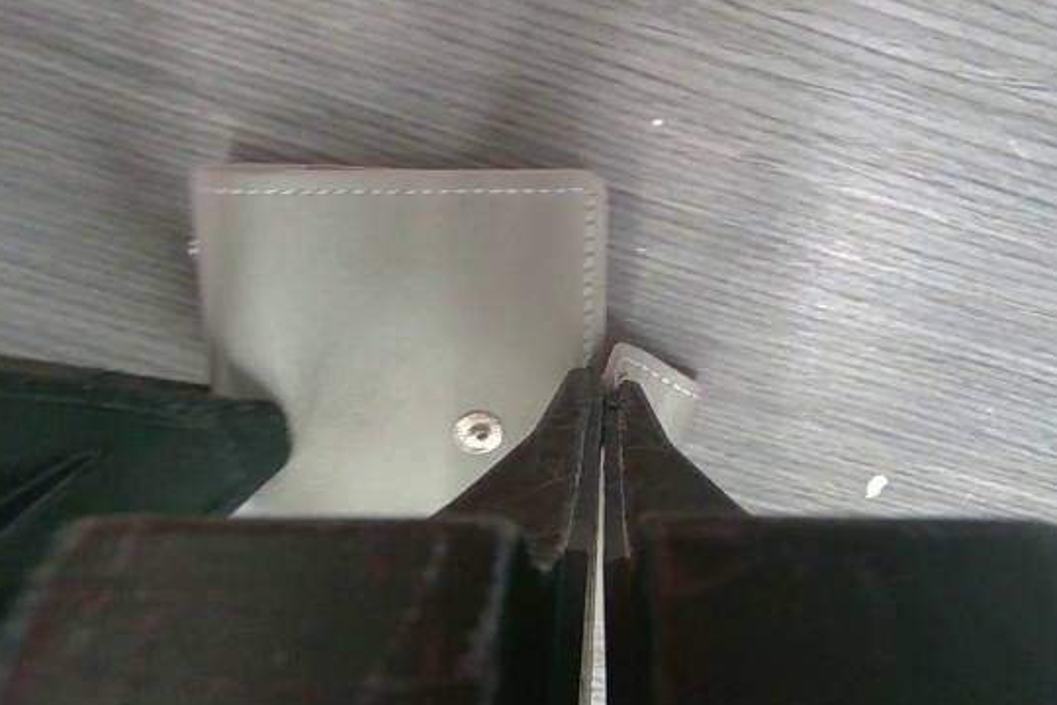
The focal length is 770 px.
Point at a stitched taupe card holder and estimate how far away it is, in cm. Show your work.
Location: (412, 310)
Opposite edges: (210, 340), (599, 340)
Apparent size = 599 - 210 = 389 px
Physical size ≈ 7.6 cm
Depth = focal length · physical size / apparent size = 770 · 7.6 / 389 = 15.0 cm
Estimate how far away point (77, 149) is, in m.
0.152
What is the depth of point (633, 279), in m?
0.160
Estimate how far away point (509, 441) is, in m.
0.157
